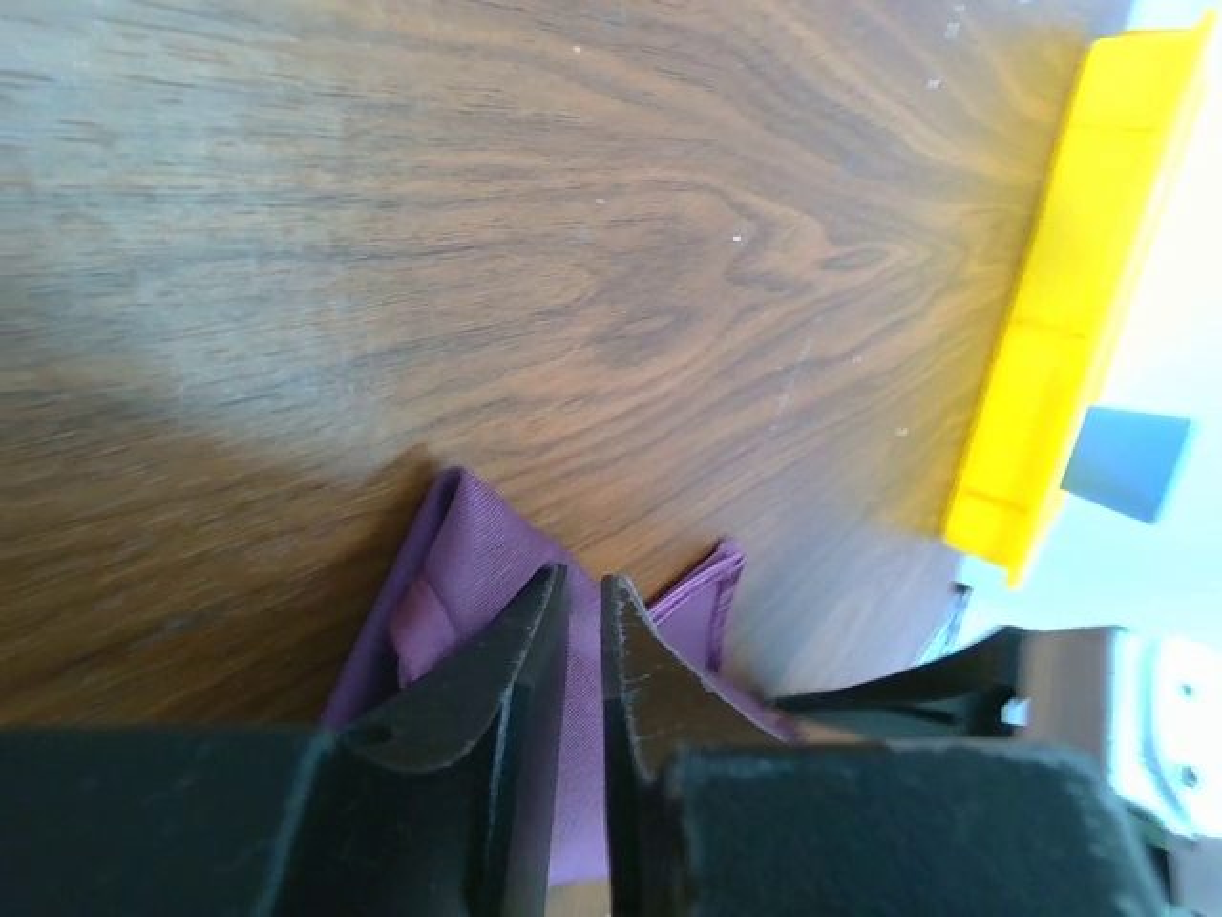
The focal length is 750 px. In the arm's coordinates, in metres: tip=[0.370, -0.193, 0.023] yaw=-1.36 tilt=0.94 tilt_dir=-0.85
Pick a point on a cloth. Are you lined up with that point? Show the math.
Cloth: at (472, 553)
Going straight down, the gripper lands at: (572, 582)
Error right in the image ≈ -0.022 m
Error up in the image ≈ 0.016 m
Image right, in the arm's axes = (cos(yaw), sin(yaw)) = (cos(-1.36), sin(-1.36)) = (0.209, -0.978)
Image up, in the arm's axes = (-sin(yaw), cos(yaw)) = (0.978, 0.209)
Move = error right × image right + error up × image up = -0.022 × (0.209, -0.978) + 0.016 × (0.978, 0.209) = (0.011, 0.025) m
Goal = tip + move = (0.370, -0.193) + (0.011, 0.025) = (0.381, -0.168) m
Distance to move = √(0.011² + 0.025²) = 0.027 m
Lined up (within 0.02 m)? 0.027 ≥ 0.02, so no
